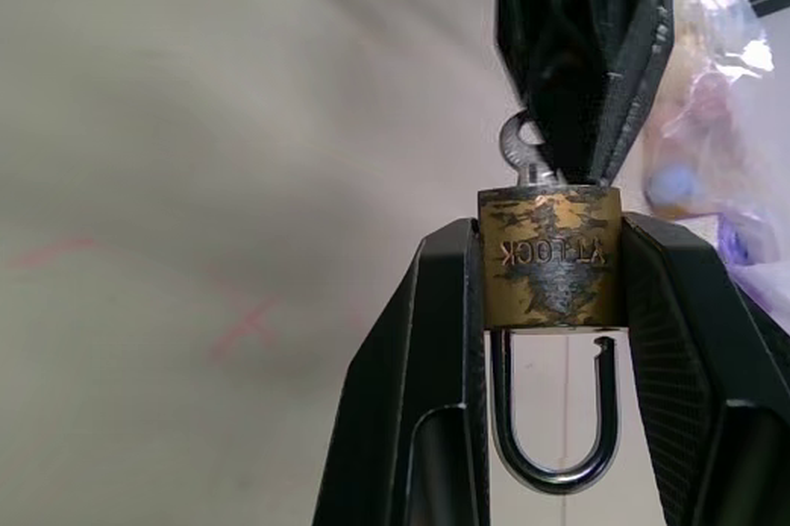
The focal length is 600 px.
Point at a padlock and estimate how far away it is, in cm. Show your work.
Pixel: (549, 237)
Edge pixels: (549, 183), (553, 326)
Size in pixels = sqrt((553 - 549)**2 + (326 - 183)**2) = 143 px
True size ~ 2.2 cm
Distance from the camera = focal length * true size / size in pixels = 600 * 2.2 / 143 = 9.2 cm
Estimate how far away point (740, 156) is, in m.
0.52
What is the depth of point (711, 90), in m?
0.52
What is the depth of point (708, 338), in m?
0.06
